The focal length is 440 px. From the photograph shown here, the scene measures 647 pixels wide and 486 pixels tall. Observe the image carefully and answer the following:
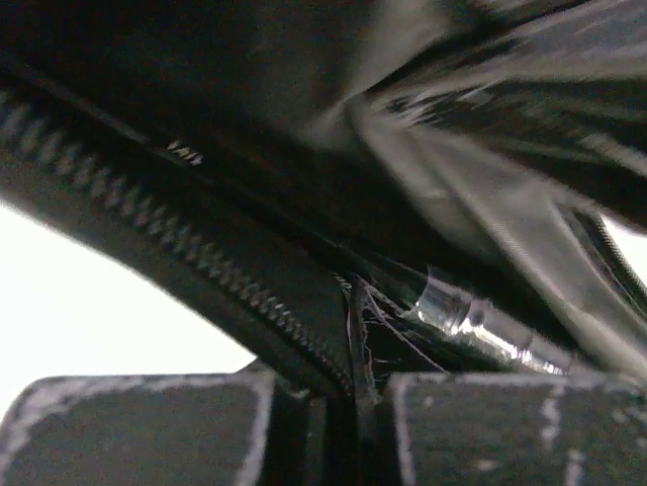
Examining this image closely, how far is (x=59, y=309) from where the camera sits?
20.2cm

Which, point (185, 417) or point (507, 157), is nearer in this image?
point (185, 417)

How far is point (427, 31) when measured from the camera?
0.092 metres

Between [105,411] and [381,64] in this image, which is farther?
[381,64]

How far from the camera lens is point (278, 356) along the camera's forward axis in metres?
0.073

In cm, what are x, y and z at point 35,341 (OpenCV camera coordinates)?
(-12.5, 4.3, 19.7)

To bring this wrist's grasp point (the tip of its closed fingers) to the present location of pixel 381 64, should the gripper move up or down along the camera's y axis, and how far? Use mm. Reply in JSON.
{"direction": "up", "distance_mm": 60}

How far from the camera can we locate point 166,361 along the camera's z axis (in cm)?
22.2

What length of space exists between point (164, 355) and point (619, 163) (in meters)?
0.207

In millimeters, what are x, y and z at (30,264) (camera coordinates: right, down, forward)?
(-129, 10, 200)

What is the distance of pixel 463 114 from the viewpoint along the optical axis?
0.316 feet

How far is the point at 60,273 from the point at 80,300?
0.015 metres

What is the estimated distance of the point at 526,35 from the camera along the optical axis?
0.250 ft

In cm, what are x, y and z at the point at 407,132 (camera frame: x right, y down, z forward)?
(2.2, -2.9, 11.2)

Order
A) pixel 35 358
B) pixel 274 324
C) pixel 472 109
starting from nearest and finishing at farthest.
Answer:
pixel 274 324
pixel 472 109
pixel 35 358

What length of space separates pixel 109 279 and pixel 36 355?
0.043 m

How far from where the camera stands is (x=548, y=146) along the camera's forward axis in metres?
0.096

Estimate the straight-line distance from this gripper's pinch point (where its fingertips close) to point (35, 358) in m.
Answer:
0.145

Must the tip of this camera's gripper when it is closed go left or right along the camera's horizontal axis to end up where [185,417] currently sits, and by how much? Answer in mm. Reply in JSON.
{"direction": "left", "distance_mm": 22}

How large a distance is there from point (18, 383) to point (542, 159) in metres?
0.225

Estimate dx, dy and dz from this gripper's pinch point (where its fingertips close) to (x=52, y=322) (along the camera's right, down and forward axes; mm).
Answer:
(-128, 17, 51)

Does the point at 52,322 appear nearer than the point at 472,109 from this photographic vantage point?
No

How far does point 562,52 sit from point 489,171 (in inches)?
1.86

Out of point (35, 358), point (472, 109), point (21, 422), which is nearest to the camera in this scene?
point (21, 422)

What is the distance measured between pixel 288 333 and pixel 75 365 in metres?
0.173

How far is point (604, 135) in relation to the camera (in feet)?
0.284

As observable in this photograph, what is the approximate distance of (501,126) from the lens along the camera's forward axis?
9.5 centimetres
